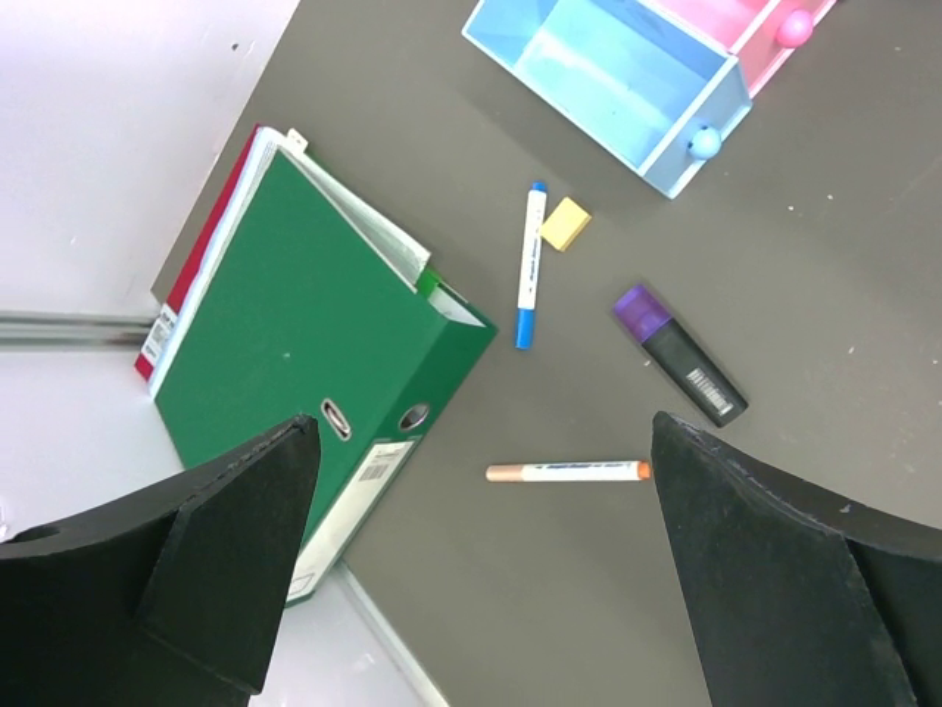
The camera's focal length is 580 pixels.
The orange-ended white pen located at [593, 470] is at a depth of 0.404m.
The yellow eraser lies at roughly 0.410m from the camera.
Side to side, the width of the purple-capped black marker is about 0.026m.
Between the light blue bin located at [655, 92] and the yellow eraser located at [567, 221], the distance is 0.103m.
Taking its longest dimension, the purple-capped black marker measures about 0.104m.
